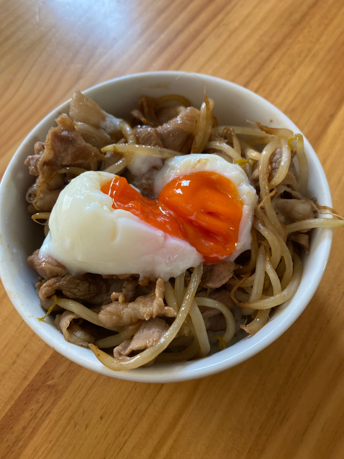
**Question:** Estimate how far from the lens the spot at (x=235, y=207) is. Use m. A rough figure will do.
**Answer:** 0.16 m

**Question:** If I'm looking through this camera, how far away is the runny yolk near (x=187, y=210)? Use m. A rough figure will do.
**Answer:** 0.17 m

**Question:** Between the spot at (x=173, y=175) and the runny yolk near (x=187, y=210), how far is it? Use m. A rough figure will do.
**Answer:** 0.02 m

